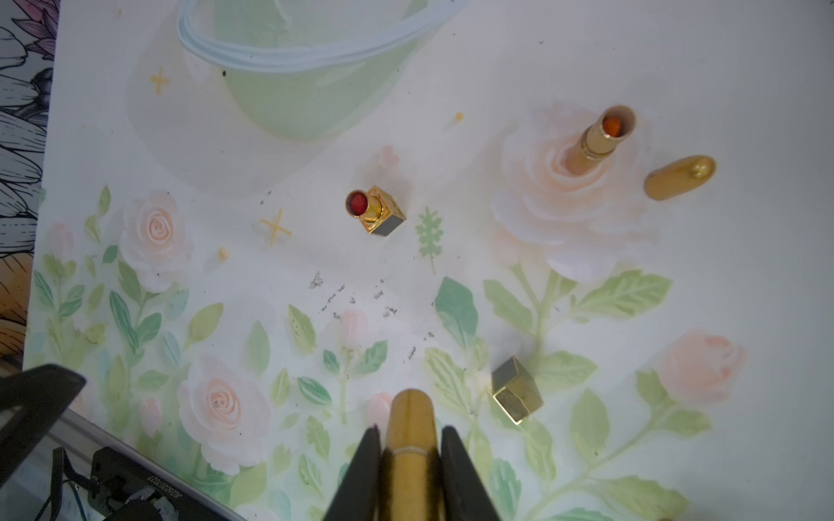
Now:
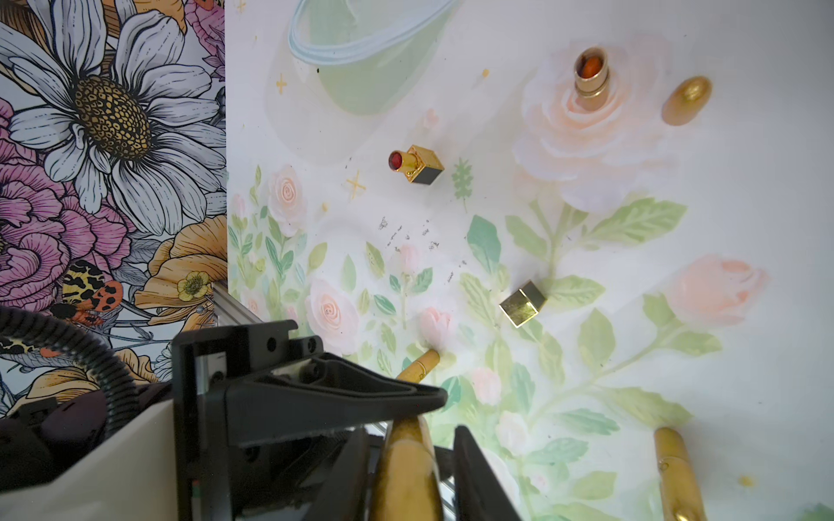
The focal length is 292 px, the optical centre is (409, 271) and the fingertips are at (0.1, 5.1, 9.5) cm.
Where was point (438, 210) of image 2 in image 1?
[396, 268]
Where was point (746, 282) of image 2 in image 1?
[727, 358]
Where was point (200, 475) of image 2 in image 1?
out of view
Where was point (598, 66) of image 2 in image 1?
[621, 127]
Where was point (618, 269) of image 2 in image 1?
[609, 344]
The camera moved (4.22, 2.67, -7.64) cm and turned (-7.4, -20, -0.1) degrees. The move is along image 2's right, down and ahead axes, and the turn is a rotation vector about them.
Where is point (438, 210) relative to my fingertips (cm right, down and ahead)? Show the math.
Match in image 1: (396, 268)
Lens distortion: small
Without the rotation = (396, 268) rotated by (7.4, 20, 0.1) degrees = (501, 229)
Parallax in x = 501 - 438 = 63 px
Pixels from centre = 501 - 409 = 92 px
Depth = (focal length · move right - pixels from centre · move ahead) / parallax = (292 · 4.22 - 92 · (-7.64)) / 63 = (1232.24 - (-702.88)) / 63 = 1935.12 / 63 = 30.7 cm
Right of the camera ≈ 3.0 cm
Down from the camera ≈ -6.0 cm
Offset = (right, down, depth) - fingertips = (3.0, -6.0, 30.7) - (0.1, 5.1, 9.5) = (2.9, -11.1, 21.2) cm
Between the fingers? no
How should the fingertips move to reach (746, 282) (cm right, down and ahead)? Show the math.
Match in image 1: (727, 358)
Lens distortion: small
Without the rotation = (727, 358) rotated by (7.4, 20, 0.1) degrees = (1078, 367)
Parallax in x = 1078 - 746 = 332 px
Pixels from centre = 1078 - 409 = 669 px
Depth = (focal length · move right - pixels from centre · move ahead) / parallax = (292 · 4.22 - 669 · (-7.64)) / 332 = (1232.24 - (-5111.16)) / 332 = 6343.4 / 332 = 19.1 cm
Right of the camera = (x - centre x) · depth / focal length = (746 - 409) · 19.1 / 292 = 22.0 cm
Down from the camera = (y - centre y) · depth / focal length = (282 - 271) · 19.1 / 292 = 0.7 cm
Offset = (right, down, depth) - fingertips = (22.0, 0.7, 19.1) - (0.1, 5.1, 9.5) = (21.9, -4.4, 9.6) cm
Between the fingers? no
